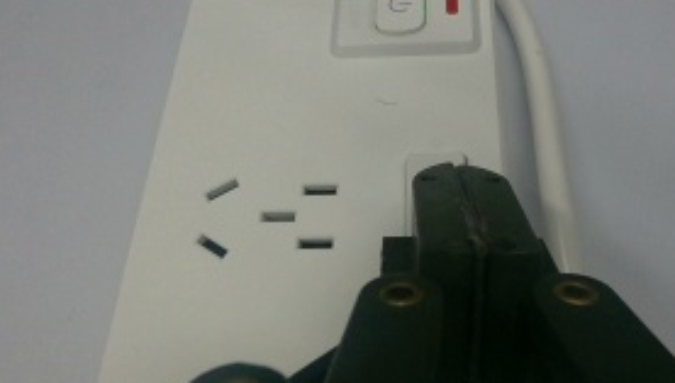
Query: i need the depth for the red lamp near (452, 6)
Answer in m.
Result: 0.136 metres
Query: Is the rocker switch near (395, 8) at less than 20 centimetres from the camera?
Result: Yes
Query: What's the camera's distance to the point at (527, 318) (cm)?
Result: 7.0 centimetres
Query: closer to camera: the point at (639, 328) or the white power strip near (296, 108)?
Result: The point at (639, 328)
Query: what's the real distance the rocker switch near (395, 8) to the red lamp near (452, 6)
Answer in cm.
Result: 1.5 centimetres
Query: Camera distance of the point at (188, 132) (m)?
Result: 0.137 metres
